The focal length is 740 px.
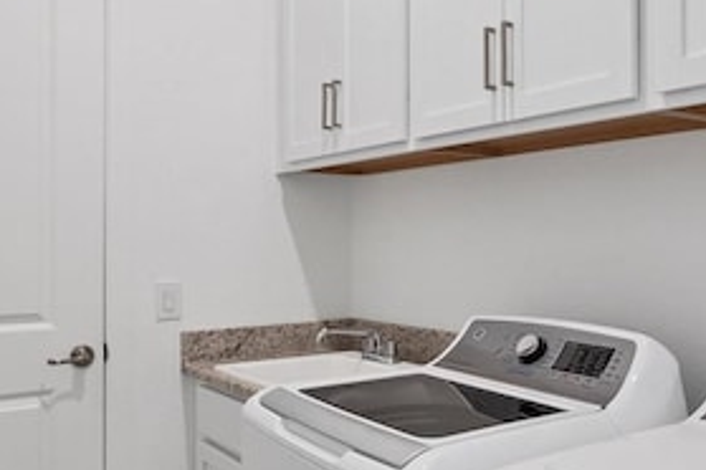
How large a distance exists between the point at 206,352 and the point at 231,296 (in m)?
0.19

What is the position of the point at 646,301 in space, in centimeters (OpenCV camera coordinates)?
(66, 15, 161)

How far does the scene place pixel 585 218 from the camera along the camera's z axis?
177cm

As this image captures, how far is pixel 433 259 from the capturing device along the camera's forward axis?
7.36 ft

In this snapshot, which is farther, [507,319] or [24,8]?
[24,8]

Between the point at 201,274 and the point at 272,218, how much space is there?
0.31 m

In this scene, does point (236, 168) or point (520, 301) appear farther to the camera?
point (236, 168)

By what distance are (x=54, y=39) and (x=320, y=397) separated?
4.38 feet

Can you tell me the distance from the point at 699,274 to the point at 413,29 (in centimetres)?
89

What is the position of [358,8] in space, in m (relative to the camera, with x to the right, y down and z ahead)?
(0.02, -0.63, 2.07)

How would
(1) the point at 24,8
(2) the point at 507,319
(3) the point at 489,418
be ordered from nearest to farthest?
(3) the point at 489,418, (2) the point at 507,319, (1) the point at 24,8

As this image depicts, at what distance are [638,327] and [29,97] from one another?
5.57 ft

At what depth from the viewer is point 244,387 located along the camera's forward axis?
188 cm

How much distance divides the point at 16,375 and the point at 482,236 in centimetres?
134

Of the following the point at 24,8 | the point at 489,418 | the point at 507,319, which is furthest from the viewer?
the point at 24,8

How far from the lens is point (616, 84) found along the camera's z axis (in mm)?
1331

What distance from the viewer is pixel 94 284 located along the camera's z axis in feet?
7.07

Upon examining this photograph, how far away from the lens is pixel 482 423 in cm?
124

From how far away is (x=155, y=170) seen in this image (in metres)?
2.27

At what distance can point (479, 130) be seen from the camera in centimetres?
165

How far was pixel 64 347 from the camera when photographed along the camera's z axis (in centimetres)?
211

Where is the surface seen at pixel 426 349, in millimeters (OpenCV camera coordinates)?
(227, 351, 2224)
